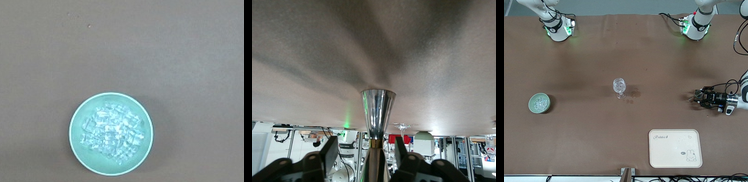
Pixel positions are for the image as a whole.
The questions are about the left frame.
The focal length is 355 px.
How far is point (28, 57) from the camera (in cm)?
60.6
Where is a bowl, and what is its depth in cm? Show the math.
Location: (111, 133)
Edges: (68, 134), (153, 134)
Apparent span = 153 − 68 = 85 px
Actual span ≈ 13.7 cm
Distance from the camera = focal length × actual span / apparent span = 355 × 13.7 / 85 = 57.2 cm
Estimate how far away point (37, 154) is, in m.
0.62
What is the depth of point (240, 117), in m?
0.61
